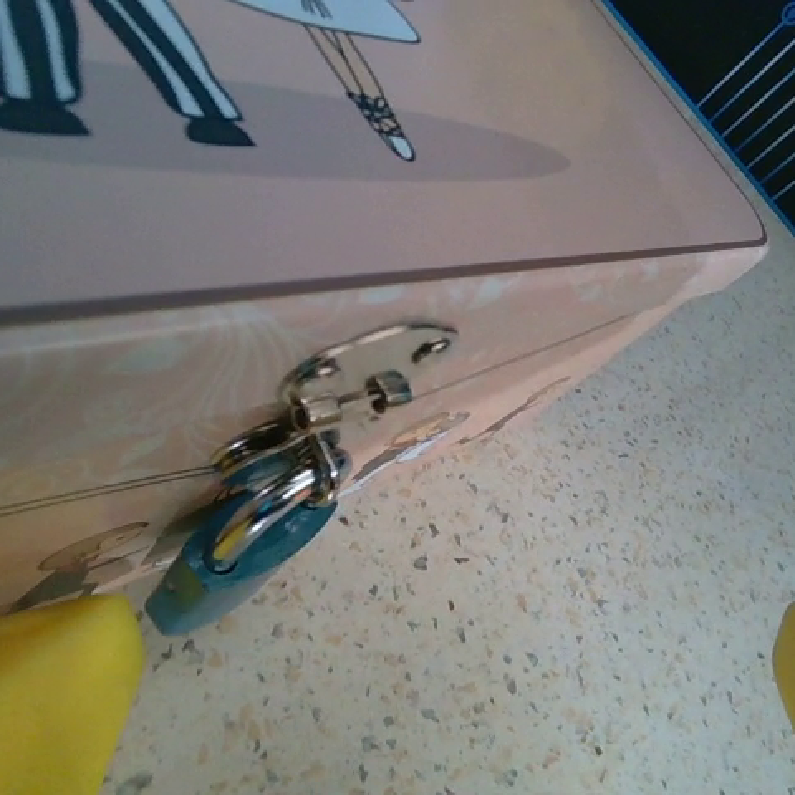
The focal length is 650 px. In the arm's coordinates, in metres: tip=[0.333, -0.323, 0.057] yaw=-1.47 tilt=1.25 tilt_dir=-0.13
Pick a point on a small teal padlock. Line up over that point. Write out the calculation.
Small teal padlock: pixel (260, 529)
Where the gripper would land: (323, 702)
Gap right in the image: about -0.032 m
Gap up in the image: about 0.006 m
Image right, in the arm's axes = (cos(yaw), sin(yaw)) = (cos(-1.47), sin(-1.47)) = (0.101, -0.995)
Image up, in the arm's axes = (-sin(yaw), cos(yaw)) = (0.995, 0.101)
Move = gap right * image right + gap up * image up = -0.032 * (0.101, -0.995) + 0.006 * (0.995, 0.101) = (0.003, 0.032) m
New position = tip + move = (0.333, -0.323) + (0.003, 0.032) = (0.336, -0.291) m
Distance to move = sqrt(0.003^2 + 0.032^2) = 0.032 m
Lined up to begin with (within 0.02 m)? 0.032 >= 0.02, so no
